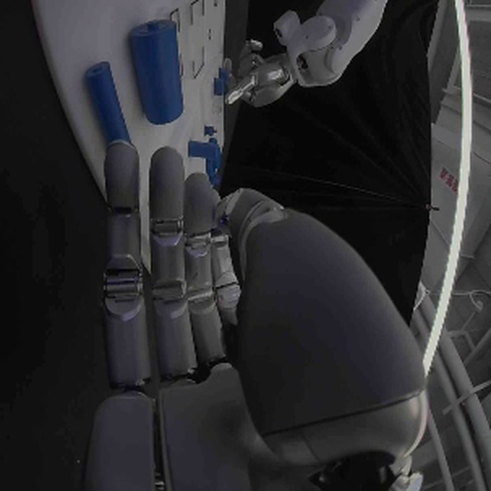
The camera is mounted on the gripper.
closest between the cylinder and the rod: the rod
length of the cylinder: 6 centimeters
